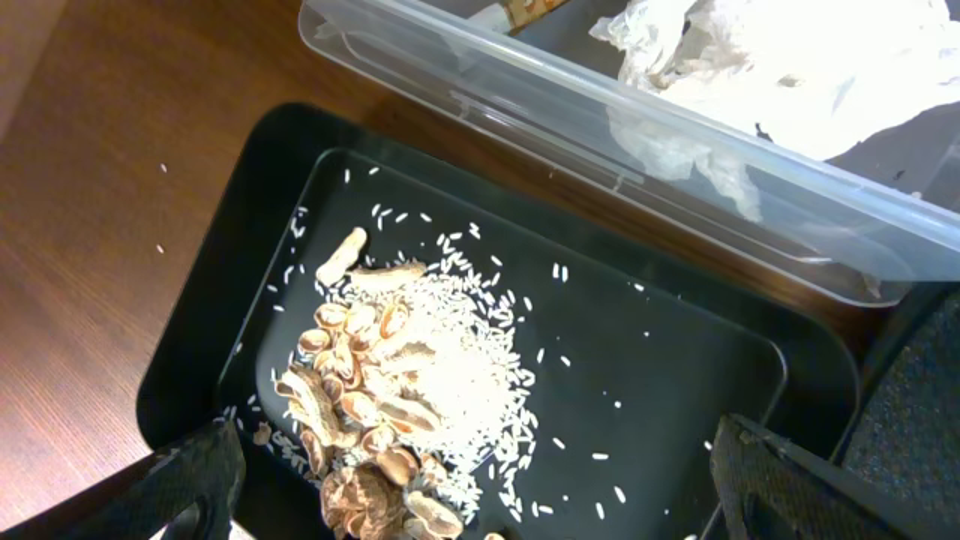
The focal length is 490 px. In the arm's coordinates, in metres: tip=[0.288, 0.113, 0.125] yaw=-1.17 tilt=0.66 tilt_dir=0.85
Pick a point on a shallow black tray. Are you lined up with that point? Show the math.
Shallow black tray: pixel (684, 350)
Spot straight below the gripper: (570, 384)
Error right in the picture ~ 0.048 m
Error up in the picture ~ 0.016 m
Picture right, in the arm's axes = (cos(yaw), sin(yaw)) = (cos(-1.17), sin(-1.17)) = (0.390, -0.921)
Picture up, in the arm's axes = (-sin(yaw), cos(yaw)) = (0.921, 0.390)
Move = error right * picture right + error up * picture up = 0.048 * (0.390, -0.921) + 0.016 * (0.921, 0.390) = (0.033, -0.038) m
Target = tip + move = (0.288, 0.113) + (0.033, -0.038) = (0.321, 0.075) m
Length of the move = sqrt(0.033**2 + (-0.038)**2) = 0.050 m
Lined up (within 0.02 m)? 0.050 >= 0.02, so no
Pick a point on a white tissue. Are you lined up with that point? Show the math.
White tissue: pixel (815, 69)
Spot straight below the gripper: (570, 384)
Error right in the picture ~ 0.094 m
Error up in the picture ~ 0.120 m
Picture right, in the arm's axes = (cos(yaw), sin(yaw)) = (cos(-1.17), sin(-1.17)) = (0.390, -0.921)
Picture up, in the arm's axes = (-sin(yaw), cos(yaw)) = (0.921, 0.390)
Move = error right * picture right + error up * picture up = 0.094 * (0.390, -0.921) + 0.120 * (0.921, 0.390) = (0.147, -0.040) m
Target = tip + move = (0.288, 0.113) + (0.147, -0.040) = (0.435, 0.073) m
Length of the move = sqrt(0.147**2 + (-0.040)**2) = 0.152 m
Lined up (within 0.02 m)? 0.152 >= 0.02, so no
